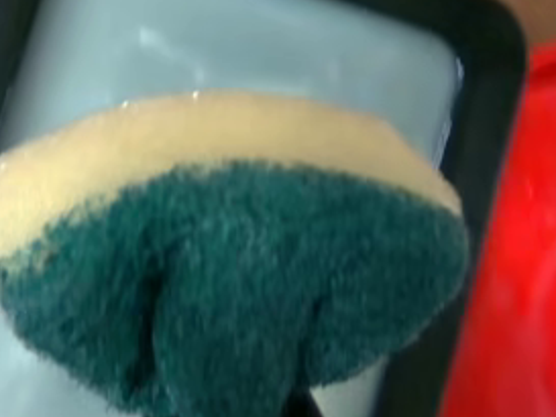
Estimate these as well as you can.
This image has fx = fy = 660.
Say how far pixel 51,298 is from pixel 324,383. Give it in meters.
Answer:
Roughly 0.037 meters
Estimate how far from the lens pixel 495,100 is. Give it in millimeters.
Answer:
Roughly 252 millimeters
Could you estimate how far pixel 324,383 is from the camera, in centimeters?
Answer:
Roughly 8.8 centimeters
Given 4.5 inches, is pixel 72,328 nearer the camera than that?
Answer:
Yes
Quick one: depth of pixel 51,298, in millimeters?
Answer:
Roughly 73 millimeters
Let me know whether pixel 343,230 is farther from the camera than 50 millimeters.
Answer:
Yes
